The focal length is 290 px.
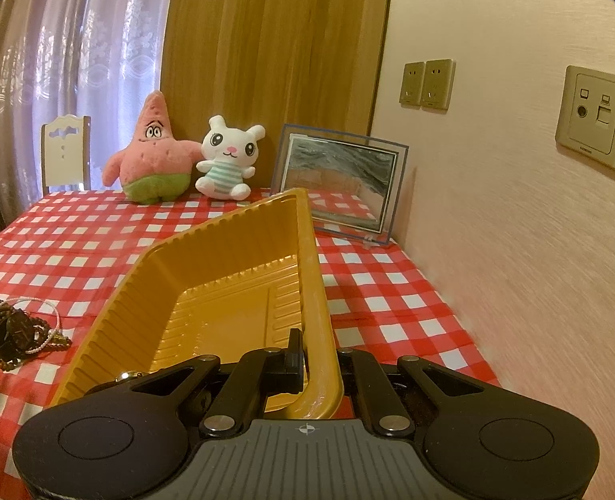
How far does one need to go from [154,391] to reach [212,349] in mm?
162

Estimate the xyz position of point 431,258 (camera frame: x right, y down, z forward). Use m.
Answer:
(0.186, 0.011, 0.423)

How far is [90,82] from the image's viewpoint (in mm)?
1066

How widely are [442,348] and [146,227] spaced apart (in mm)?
496

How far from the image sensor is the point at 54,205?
1.687 feet

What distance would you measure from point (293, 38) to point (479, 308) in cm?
62.5

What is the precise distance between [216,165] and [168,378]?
0.55 meters

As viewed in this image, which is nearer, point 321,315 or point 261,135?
point 321,315

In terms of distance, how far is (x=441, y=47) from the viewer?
1.188ft

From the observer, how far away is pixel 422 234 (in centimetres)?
45.4

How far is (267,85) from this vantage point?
58.2cm

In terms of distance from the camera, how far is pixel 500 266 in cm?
28.1

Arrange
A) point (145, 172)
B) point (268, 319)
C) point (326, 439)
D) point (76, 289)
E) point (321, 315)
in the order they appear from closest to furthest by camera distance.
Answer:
1. point (326, 439)
2. point (321, 315)
3. point (268, 319)
4. point (76, 289)
5. point (145, 172)

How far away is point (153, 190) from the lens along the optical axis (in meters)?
0.54

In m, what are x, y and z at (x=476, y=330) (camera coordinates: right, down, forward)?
(0.203, 0.094, 0.310)

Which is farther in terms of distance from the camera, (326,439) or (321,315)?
(321,315)

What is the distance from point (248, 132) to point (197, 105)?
139mm

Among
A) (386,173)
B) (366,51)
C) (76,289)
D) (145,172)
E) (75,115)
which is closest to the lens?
(76,289)

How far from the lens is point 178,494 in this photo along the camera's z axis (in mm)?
33

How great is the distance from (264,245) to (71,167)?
154.9 centimetres

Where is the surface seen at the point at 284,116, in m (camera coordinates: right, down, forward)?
(-0.051, -0.301, 0.625)

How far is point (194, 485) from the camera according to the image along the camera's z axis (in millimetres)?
36

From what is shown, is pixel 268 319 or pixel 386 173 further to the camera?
pixel 386 173
